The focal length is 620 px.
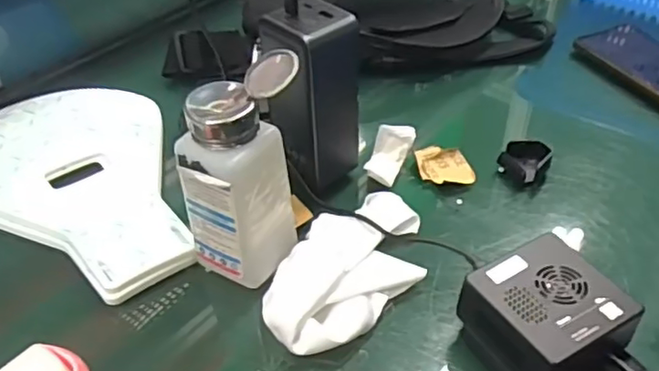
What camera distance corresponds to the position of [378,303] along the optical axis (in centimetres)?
39.9

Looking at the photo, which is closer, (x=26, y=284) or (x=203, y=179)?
(x=203, y=179)

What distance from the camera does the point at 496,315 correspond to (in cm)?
33.8

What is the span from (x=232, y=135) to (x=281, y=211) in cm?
6.8

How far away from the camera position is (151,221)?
1.483ft

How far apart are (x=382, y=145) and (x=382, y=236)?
0.10 meters

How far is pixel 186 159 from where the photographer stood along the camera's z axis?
0.37 metres

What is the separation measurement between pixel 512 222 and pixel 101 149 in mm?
344

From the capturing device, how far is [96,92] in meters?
0.60

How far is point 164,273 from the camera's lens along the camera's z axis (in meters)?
0.43

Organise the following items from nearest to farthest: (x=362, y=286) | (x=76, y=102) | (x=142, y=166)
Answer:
1. (x=362, y=286)
2. (x=142, y=166)
3. (x=76, y=102)

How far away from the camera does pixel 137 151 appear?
526 mm

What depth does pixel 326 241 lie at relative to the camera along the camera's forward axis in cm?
42.6

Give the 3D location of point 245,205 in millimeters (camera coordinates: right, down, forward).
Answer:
(-50, 14, 372)

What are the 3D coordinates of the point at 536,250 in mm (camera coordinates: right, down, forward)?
(128, 41, 375)

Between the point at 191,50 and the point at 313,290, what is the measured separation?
0.34 meters

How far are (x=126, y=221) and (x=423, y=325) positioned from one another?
225mm

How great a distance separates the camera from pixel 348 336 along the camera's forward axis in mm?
374

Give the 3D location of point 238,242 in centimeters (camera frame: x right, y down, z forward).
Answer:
(-5.7, 3.7, 38.8)

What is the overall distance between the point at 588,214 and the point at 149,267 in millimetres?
329

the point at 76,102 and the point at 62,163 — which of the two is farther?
the point at 76,102

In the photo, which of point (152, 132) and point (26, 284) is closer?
point (152, 132)

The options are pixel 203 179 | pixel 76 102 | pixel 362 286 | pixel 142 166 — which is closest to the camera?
pixel 203 179
